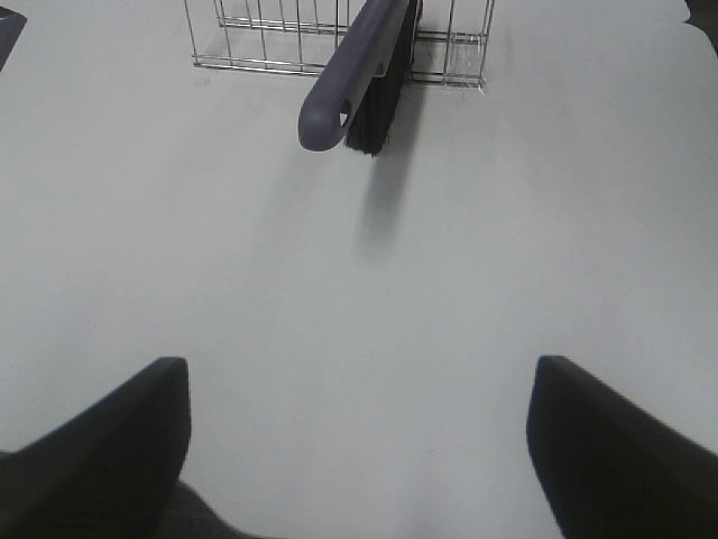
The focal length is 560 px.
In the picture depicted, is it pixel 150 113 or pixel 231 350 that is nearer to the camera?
pixel 231 350

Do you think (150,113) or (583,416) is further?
(150,113)

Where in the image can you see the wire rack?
(258, 33)

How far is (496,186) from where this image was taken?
0.48 metres

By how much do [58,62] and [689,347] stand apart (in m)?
0.61

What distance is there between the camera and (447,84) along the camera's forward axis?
1.866 feet

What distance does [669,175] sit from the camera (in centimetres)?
49.0

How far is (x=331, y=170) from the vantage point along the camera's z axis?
0.48m

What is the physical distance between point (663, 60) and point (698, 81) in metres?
0.04

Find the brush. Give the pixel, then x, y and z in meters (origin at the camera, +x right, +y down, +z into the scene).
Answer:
[357, 63], at (-0.001, -0.120, 0.361)

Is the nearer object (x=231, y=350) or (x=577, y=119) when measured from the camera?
(x=231, y=350)

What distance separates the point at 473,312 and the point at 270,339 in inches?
5.62

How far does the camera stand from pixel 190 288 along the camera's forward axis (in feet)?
1.33

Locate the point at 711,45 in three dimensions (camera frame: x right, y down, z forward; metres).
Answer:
(0.391, -0.227, 0.628)

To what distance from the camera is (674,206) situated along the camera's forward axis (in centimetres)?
46.7

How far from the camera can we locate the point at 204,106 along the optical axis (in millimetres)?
539

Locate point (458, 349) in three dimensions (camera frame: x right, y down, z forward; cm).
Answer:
(6.7, 6.7, 37.8)

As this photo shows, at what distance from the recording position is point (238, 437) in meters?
0.34

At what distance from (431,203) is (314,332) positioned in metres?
0.15
